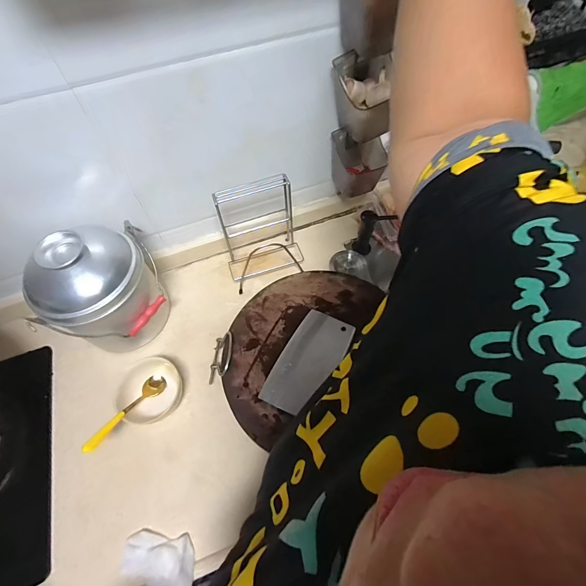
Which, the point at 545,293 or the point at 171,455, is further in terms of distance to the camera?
the point at 171,455

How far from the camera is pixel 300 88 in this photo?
594 millimetres

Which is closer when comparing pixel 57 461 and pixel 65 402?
pixel 57 461

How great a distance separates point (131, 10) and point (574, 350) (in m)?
0.589

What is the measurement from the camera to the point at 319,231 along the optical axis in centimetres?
81.8

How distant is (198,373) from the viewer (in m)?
0.651

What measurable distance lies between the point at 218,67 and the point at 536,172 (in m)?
0.507

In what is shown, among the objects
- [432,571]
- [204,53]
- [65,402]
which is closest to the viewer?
[432,571]

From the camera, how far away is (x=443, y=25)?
0.247 metres

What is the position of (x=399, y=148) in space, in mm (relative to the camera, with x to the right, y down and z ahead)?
(98, -132, 298)

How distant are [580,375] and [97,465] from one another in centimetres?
69.2

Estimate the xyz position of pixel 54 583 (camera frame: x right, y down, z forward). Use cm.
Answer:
(-37.1, 45.1, 50.5)

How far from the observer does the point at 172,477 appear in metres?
0.570

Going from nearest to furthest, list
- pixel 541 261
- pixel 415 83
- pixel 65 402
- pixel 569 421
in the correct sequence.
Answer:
1. pixel 569 421
2. pixel 541 261
3. pixel 415 83
4. pixel 65 402

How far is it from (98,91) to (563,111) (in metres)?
0.777

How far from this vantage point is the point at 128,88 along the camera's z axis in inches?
19.20

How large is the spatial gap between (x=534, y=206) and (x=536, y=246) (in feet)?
0.106

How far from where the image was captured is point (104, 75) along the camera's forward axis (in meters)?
0.462

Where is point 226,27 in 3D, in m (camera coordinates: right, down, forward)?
(-0.099, -0.393, 0.481)

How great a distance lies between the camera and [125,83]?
48.2 cm

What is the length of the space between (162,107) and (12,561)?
0.725 m

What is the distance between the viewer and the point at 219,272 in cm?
77.2

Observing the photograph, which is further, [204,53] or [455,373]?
[204,53]
